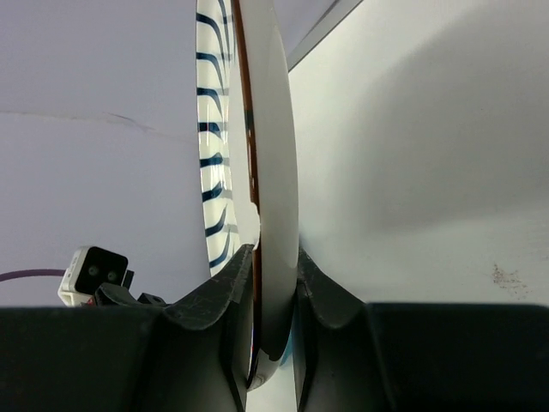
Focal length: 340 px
How far into the scene is the spot at pixel (535, 82), counting from the camera? Give it in inches. 7.6
Depth-wise, the spot at pixel (339, 16) or the spot at pixel (455, 238): which comes first? spot at pixel (455, 238)
Distance of the spot at pixel (100, 295) relative to the spot at pixel (535, 82)? Give it in inches. 12.6
How far does the spot at pixel (501, 27) lie from the point of view of this shot? Give it in inches. 8.3
What is the depth value of the spot at pixel (547, 104)? Give it in inches. 7.3
In the actual world, the spot at pixel (464, 75) is how far from the spot at pixel (339, 16)? Give it in inches. 6.9
What's the distance from my viewpoint to the spot at pixel (464, 75)? Give it in inches. 8.9
For this image, determine the depth of the spot at pixel (100, 295). Give it in inches. 10.1
